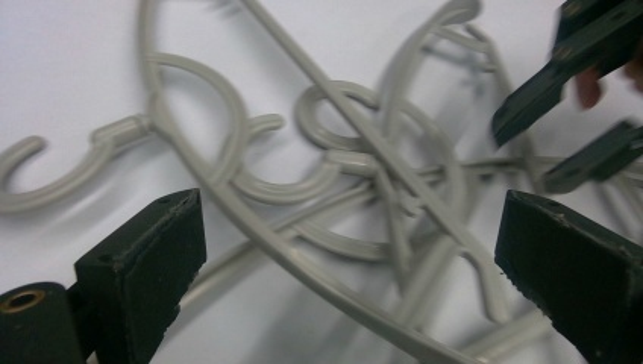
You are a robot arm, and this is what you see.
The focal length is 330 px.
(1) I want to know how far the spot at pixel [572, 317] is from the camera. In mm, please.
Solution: 70mm.
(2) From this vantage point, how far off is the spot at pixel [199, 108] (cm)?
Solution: 21.7cm.
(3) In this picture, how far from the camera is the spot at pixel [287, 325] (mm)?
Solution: 154mm.
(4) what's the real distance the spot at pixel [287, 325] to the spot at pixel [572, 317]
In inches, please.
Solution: 4.6in.
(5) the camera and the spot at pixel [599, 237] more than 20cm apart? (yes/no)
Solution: No.
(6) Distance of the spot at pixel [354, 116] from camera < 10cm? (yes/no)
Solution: No.
